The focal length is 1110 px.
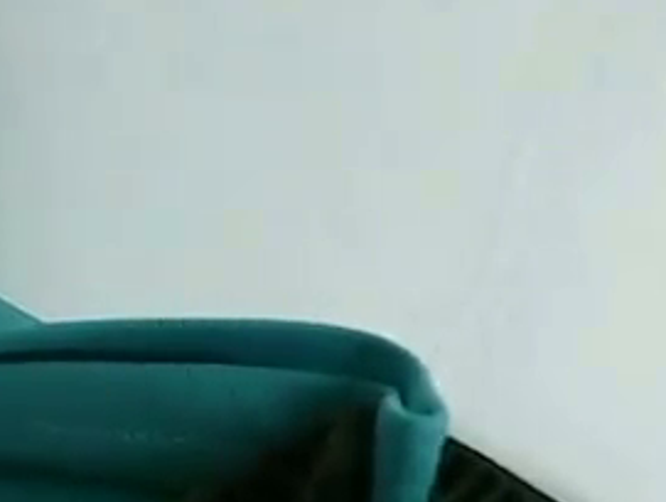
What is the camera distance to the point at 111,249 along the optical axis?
0.843 feet

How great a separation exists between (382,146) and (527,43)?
5.2 centimetres

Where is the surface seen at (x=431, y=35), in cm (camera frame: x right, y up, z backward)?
(2.6, 5.6, -28.8)

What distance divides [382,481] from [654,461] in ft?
0.58

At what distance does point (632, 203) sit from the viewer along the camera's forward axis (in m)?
0.29

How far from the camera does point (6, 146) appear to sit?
25.5 cm

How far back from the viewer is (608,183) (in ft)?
0.96

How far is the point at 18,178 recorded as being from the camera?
25.5cm

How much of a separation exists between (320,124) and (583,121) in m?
0.07

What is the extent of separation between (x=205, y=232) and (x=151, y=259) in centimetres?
1.4

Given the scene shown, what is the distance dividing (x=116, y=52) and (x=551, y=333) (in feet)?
0.41

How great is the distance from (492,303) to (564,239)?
0.03m

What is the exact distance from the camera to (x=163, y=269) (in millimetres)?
259

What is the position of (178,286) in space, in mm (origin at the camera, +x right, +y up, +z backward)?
(-35, -8, -259)

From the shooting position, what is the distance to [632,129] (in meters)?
0.30

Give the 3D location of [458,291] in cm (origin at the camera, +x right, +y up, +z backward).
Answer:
(3.1, -1.0, -27.7)

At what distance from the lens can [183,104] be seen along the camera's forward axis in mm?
267

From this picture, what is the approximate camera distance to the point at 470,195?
283mm
